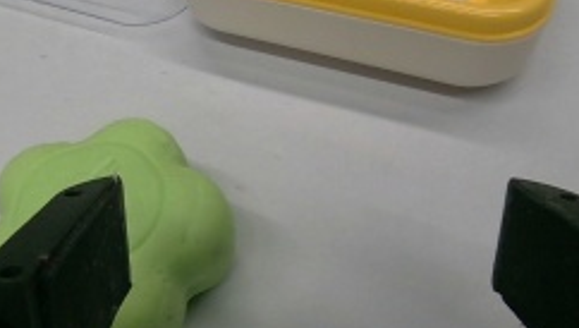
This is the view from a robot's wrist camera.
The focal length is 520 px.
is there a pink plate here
No.

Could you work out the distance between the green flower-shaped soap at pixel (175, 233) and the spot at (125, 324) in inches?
It's about 0.9 in.

